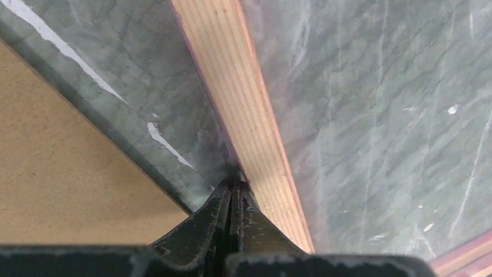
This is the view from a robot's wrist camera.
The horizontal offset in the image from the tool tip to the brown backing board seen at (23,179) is 2.7 in left.
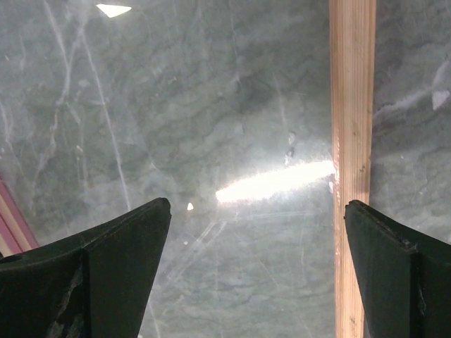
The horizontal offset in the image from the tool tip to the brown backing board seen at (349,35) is 1.7 in right.
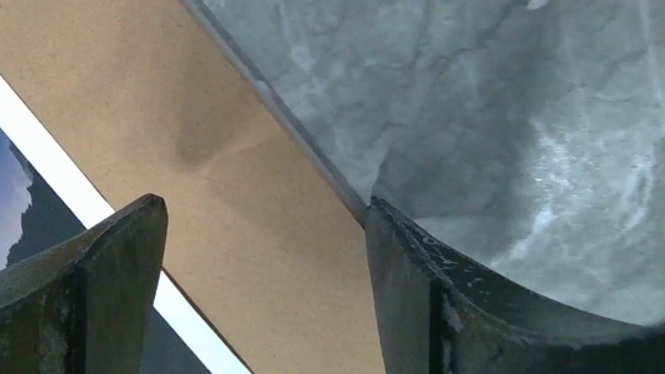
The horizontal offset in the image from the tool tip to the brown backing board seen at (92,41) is 2.0 in left.
